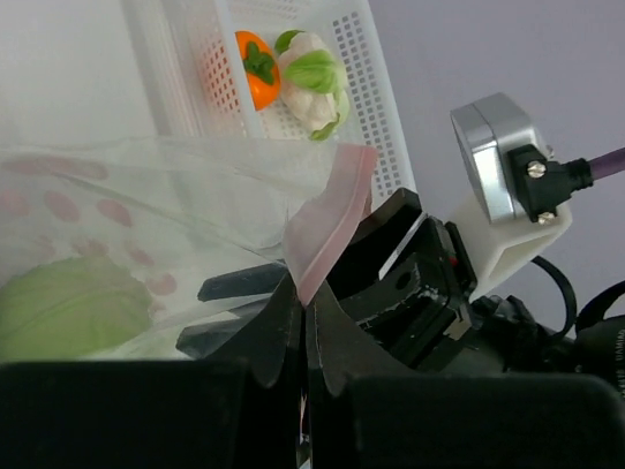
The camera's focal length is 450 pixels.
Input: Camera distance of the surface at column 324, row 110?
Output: 21.1 in
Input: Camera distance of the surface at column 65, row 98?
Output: 15.4 in
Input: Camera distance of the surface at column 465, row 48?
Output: 25.2 in
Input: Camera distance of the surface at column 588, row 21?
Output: 21.5 in
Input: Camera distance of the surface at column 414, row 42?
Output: 26.8 in
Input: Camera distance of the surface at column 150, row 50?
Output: 18.1 in
